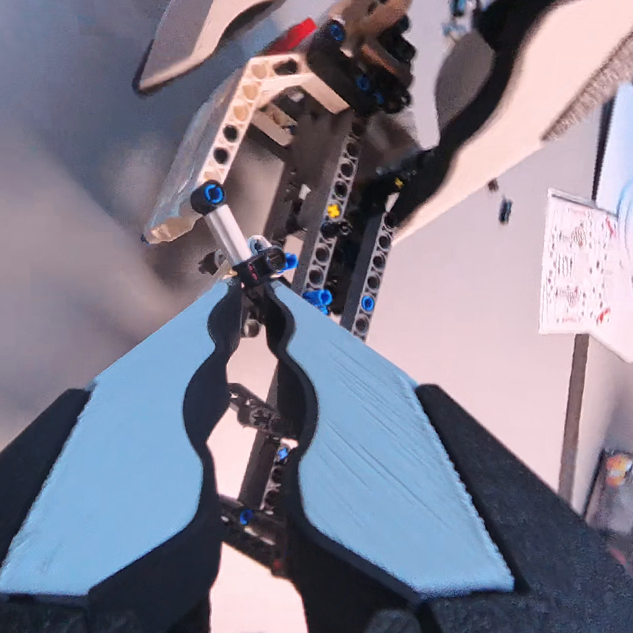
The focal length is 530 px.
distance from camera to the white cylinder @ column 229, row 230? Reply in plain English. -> The camera's distance to the white cylinder @ column 229, row 230 comes out to 14.5 cm.
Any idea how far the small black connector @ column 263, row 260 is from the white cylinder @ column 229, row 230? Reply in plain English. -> In the real scene, the small black connector @ column 263, row 260 and the white cylinder @ column 229, row 230 are separated by 1.2 cm, point to point.
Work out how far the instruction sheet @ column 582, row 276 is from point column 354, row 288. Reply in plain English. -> A straight line from the instruction sheet @ column 582, row 276 to point column 354, row 288 would be 34.8 cm long.
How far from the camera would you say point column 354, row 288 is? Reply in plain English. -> Point column 354, row 288 is at a depth of 18.3 cm.
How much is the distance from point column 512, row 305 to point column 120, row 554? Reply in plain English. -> The distance of point column 512, row 305 from point column 120, row 554 is about 37.1 cm.
